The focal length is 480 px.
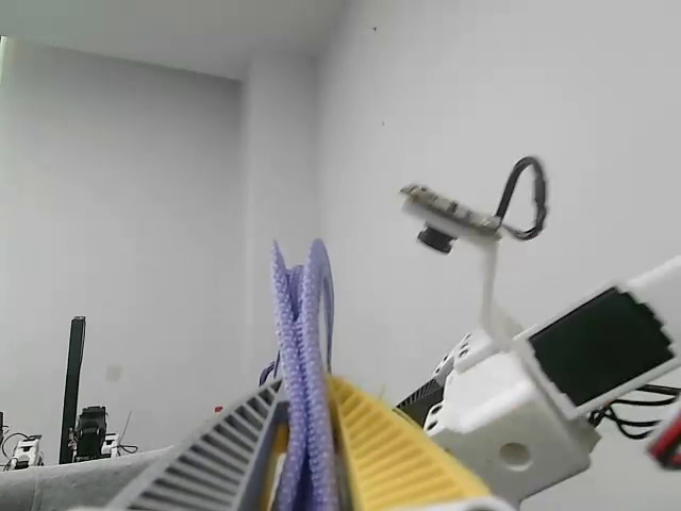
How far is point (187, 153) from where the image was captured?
230.5 centimetres

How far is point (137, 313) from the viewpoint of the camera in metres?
2.156

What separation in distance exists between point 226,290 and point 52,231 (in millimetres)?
794

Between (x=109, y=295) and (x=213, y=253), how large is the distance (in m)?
0.480

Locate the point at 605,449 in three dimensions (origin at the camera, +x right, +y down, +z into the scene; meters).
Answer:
(0.488, 0.351, 0.855)

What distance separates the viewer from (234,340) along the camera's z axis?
2188mm

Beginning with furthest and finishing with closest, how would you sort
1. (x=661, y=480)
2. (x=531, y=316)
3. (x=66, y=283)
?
(x=66, y=283), (x=531, y=316), (x=661, y=480)

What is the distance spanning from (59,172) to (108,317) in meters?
0.685

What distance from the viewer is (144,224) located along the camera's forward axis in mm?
2221

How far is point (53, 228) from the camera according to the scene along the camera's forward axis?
2.142 metres

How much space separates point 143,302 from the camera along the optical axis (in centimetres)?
216.7

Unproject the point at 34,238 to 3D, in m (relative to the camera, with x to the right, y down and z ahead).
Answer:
(-1.288, -0.050, 2.122)

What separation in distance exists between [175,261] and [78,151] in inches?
25.92

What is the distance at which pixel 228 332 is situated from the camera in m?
2.189

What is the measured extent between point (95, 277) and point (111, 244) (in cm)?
16.0

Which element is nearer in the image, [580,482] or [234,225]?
[580,482]

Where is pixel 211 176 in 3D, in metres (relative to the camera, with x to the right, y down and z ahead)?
(-0.563, -0.353, 2.302)

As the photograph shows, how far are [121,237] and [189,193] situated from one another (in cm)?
36.3

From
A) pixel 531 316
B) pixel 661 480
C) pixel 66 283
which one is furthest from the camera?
pixel 66 283

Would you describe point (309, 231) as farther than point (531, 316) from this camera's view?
Yes

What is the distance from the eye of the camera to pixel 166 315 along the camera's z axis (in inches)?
85.73

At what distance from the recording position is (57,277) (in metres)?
2.113

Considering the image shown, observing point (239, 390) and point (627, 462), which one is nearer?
point (627, 462)
